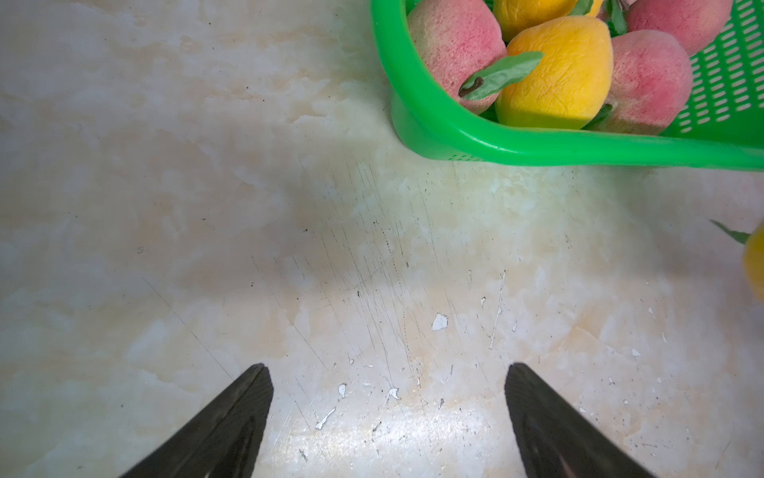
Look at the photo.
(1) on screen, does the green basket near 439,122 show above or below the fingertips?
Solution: Above.
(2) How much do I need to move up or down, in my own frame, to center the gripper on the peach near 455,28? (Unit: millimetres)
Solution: Up by 114 mm.
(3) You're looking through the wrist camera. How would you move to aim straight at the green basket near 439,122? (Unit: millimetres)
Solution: Right by 22 mm / up by 76 mm.
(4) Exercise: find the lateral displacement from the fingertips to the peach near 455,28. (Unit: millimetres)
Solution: Right by 37 mm.
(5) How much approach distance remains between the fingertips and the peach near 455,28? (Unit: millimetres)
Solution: 111 mm.
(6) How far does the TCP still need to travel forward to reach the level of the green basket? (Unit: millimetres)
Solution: 52 mm.
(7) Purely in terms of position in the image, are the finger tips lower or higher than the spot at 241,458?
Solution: Higher.
